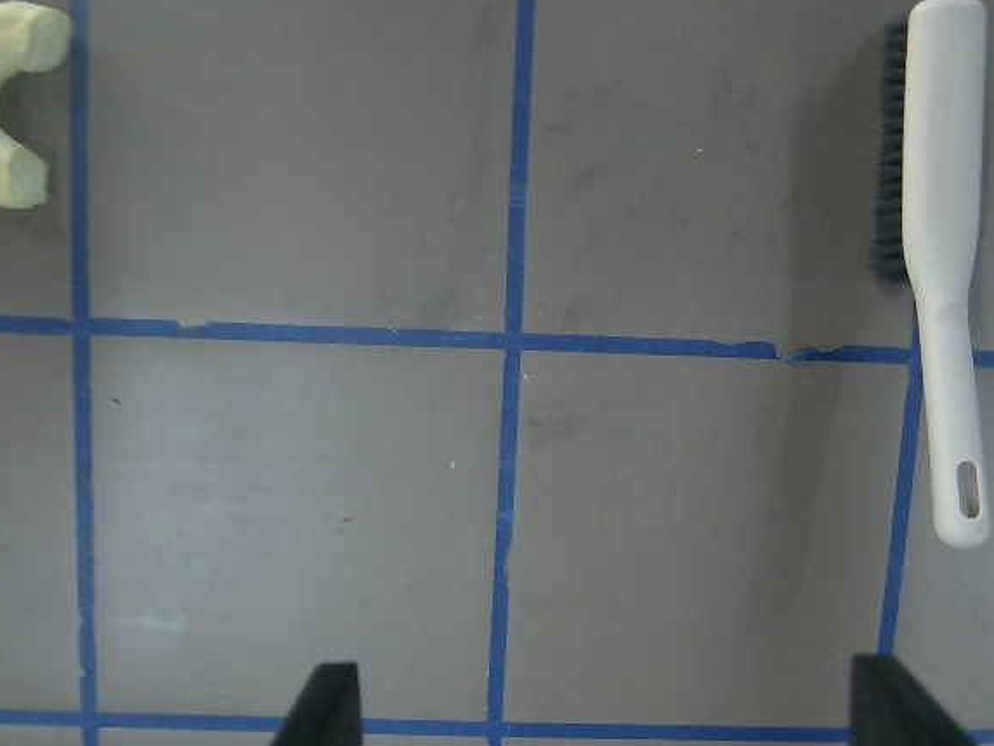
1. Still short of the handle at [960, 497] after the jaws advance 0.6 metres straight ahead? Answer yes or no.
No.
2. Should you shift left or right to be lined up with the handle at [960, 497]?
Right.
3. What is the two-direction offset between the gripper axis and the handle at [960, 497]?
Right by 0.201 metres, down by 0.025 metres.
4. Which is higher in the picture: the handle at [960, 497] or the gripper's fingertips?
The handle at [960, 497].
